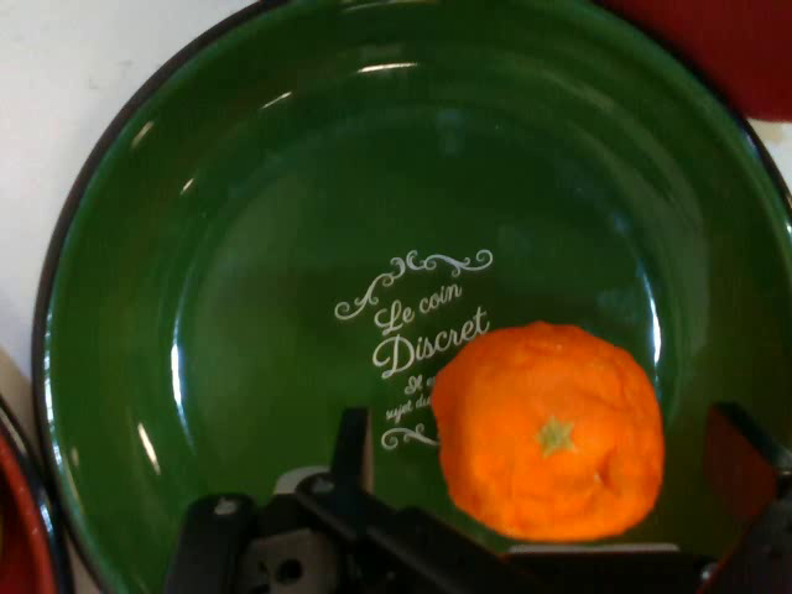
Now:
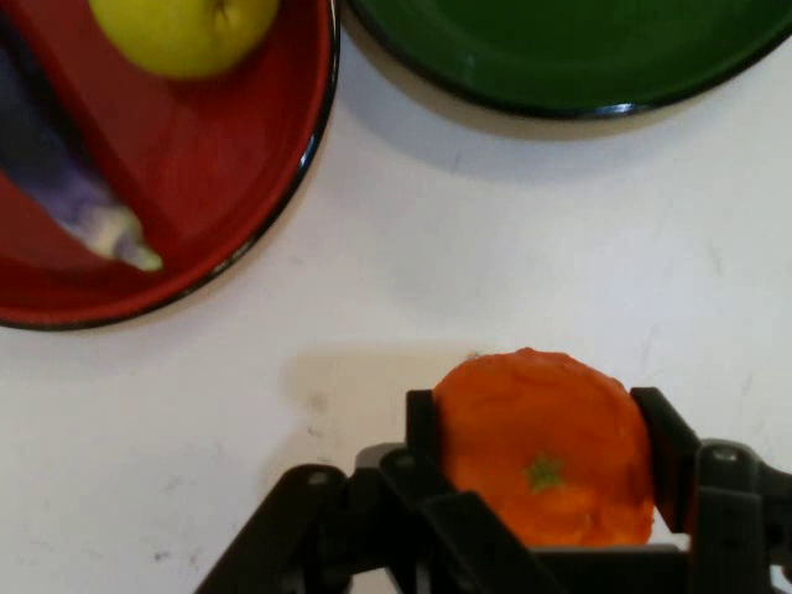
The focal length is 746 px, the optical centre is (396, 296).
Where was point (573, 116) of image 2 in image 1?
out of view
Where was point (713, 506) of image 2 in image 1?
on the gripper
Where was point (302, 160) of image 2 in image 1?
out of view
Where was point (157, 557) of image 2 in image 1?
out of view
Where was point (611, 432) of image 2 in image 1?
moved
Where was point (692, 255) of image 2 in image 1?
out of view
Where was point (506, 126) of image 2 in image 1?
out of view
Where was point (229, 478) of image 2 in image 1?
out of view
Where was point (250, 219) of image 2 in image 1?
out of view
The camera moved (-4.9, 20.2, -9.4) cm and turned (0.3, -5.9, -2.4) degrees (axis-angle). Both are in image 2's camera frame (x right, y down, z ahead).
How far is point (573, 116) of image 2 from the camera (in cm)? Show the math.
Match in image 1: out of view, so can't triangulate
Estimated depth ≈ 30.0 cm
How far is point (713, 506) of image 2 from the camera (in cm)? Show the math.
Match in image 1: it moves with the camera, so can't triangulate
Estimated depth ≈ 11.1 cm
